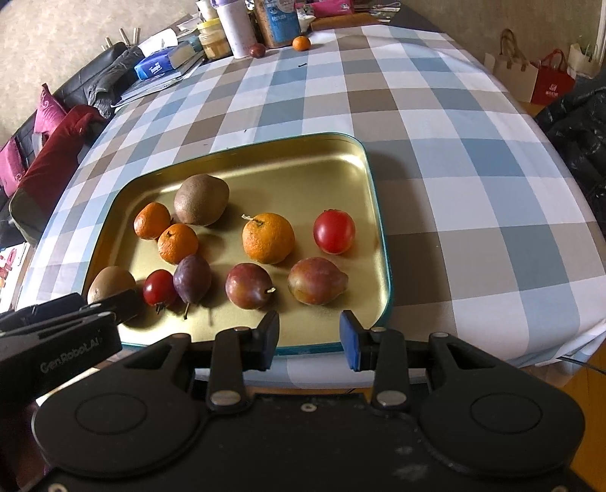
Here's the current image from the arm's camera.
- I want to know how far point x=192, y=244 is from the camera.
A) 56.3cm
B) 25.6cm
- B
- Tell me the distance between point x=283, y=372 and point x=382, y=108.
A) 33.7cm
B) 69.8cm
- A
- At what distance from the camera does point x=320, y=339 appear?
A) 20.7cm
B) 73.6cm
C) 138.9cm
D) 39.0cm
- A
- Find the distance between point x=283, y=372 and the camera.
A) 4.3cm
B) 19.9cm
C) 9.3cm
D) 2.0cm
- B
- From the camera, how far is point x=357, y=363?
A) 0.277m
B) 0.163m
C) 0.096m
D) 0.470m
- C
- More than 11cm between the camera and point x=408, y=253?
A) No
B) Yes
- B
